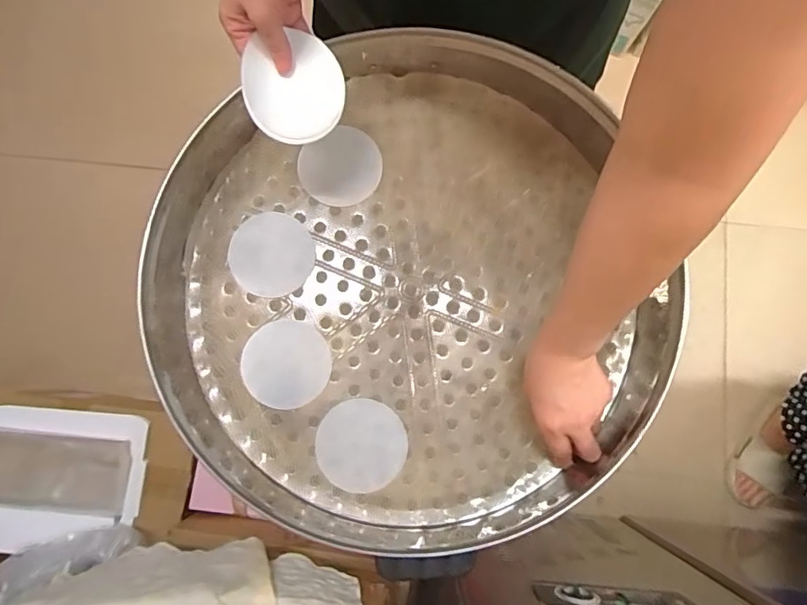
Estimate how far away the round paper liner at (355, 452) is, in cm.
51.5
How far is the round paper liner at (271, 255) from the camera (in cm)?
55.3
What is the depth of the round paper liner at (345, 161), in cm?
56.5
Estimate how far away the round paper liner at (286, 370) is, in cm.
52.6
